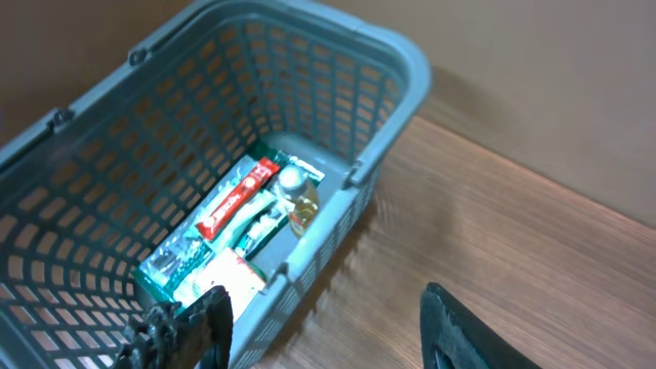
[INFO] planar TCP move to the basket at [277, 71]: Left: 72 millimeters, then up: 11 millimeters
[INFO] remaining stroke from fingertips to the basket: 417 millimeters
